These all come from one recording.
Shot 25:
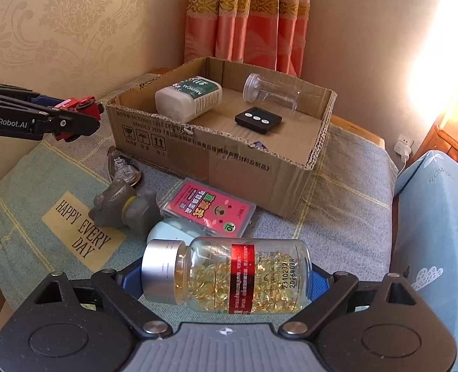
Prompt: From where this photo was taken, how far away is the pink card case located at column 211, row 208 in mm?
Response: 246mm

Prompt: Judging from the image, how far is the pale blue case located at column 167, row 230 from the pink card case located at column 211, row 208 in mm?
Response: 57mm

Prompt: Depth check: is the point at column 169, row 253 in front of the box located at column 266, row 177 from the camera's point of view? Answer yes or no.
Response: yes

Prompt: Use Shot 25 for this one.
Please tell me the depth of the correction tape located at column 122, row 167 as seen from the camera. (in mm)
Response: 276mm

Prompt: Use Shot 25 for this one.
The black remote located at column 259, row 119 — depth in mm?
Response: 339mm

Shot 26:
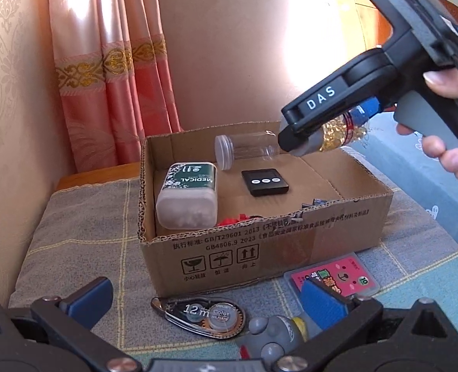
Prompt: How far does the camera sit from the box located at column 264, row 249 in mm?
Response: 252mm

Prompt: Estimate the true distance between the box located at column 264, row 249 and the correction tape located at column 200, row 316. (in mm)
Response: 82mm

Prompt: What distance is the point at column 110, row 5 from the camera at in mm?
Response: 429mm

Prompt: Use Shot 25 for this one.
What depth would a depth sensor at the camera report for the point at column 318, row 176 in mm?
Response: 310mm

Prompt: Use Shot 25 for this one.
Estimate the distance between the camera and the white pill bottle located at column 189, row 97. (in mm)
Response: 304mm

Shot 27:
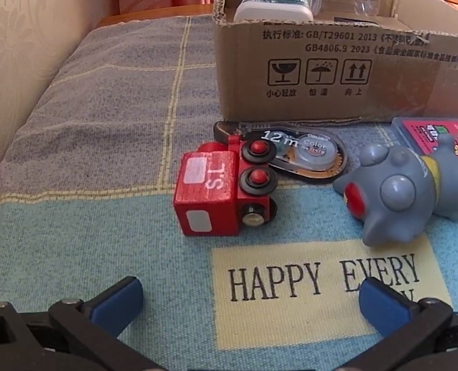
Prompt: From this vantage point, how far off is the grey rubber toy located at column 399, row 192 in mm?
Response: 139mm

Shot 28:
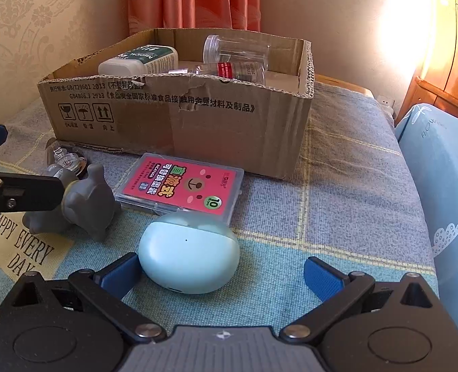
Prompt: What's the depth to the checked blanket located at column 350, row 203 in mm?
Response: 192mm

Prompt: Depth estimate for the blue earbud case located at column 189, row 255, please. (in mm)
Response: 132mm

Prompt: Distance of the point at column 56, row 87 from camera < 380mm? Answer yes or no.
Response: yes

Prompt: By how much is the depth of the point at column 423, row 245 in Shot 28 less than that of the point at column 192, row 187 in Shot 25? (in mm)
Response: 102mm

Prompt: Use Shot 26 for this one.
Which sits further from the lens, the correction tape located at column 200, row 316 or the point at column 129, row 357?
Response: the correction tape located at column 200, row 316

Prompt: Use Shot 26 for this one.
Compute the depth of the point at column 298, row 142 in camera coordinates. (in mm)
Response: 204mm

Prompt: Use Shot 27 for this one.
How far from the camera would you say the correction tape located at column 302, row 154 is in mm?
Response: 193mm

